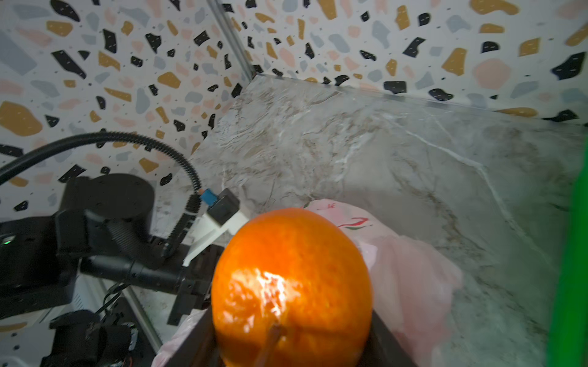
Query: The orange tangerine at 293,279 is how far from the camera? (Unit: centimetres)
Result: It's roughly 6.3 cm from the lens.
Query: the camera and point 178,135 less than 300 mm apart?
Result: no
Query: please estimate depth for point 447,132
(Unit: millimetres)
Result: 423 mm from the camera.
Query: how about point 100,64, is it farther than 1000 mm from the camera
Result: no
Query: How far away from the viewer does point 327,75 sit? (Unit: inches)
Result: Depth: 24.1 in.
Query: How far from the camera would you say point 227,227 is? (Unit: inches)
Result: Somewhere near 9.8 in.
